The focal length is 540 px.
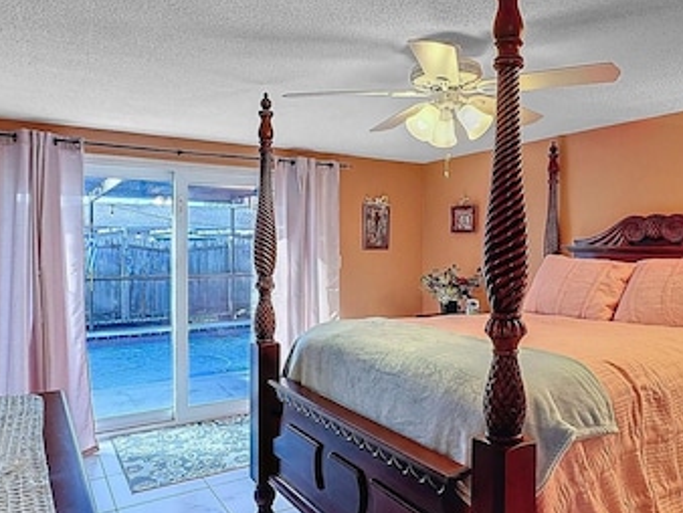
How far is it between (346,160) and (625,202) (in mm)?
2399

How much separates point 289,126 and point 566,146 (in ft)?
6.56

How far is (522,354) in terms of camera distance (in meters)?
1.94

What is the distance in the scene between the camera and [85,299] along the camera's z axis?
398 cm

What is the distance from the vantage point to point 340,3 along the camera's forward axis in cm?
179

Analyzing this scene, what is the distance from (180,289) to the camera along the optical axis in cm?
434

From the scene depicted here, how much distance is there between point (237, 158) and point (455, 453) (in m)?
3.25

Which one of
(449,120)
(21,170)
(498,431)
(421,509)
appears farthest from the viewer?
(21,170)

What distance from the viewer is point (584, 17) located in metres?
1.82

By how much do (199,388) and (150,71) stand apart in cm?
275

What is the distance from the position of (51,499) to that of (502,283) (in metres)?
1.18

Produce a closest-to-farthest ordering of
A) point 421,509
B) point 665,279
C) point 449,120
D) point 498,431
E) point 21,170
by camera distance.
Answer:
1. point 498,431
2. point 421,509
3. point 449,120
4. point 665,279
5. point 21,170

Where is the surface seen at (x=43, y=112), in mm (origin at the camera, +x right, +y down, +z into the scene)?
(-1783, -883, 3438)

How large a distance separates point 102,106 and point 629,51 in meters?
2.81

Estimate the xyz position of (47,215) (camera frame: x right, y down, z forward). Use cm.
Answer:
(-186, -27, 365)

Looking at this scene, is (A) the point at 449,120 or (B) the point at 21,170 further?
(B) the point at 21,170

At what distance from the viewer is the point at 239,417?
4527mm

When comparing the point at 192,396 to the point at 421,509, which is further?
the point at 192,396

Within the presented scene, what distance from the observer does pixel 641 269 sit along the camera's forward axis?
2.93 metres

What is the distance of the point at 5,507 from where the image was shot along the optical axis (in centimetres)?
124

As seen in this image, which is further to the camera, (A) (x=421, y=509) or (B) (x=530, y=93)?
(B) (x=530, y=93)

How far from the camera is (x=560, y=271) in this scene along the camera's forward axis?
336 centimetres

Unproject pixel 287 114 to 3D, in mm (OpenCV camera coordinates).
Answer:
(-315, -889, 3380)
